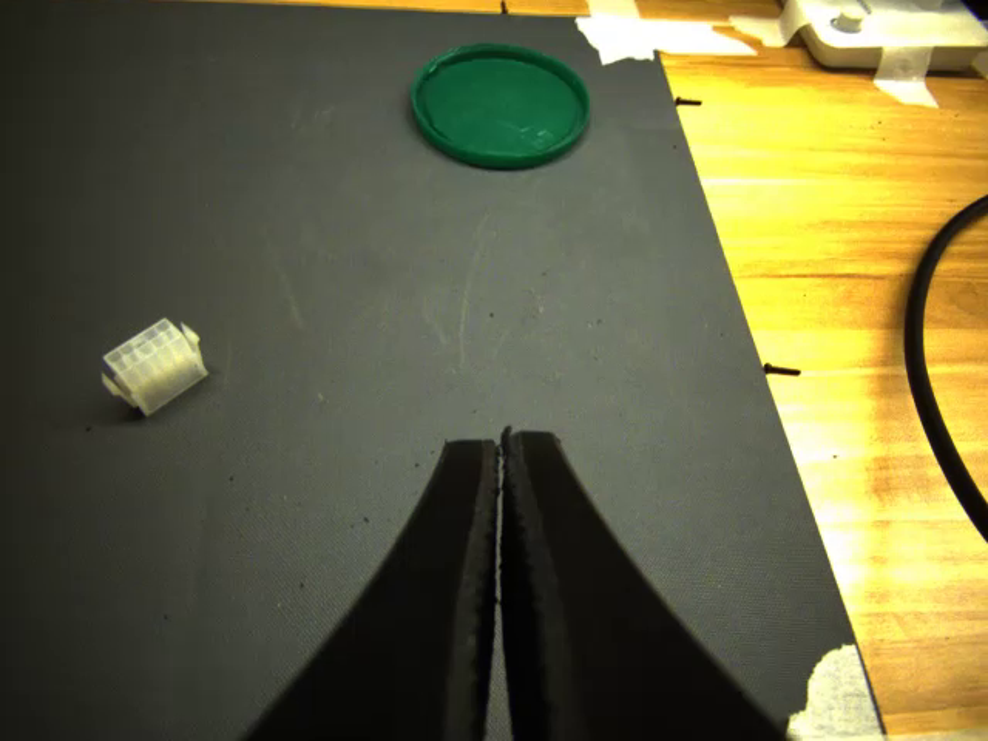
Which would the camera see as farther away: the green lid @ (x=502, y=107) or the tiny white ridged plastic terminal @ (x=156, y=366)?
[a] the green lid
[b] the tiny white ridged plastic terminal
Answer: a
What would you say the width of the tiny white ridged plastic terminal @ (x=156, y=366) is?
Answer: 2.9 cm
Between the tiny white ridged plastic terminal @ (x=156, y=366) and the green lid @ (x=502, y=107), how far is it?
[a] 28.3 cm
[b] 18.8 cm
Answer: b
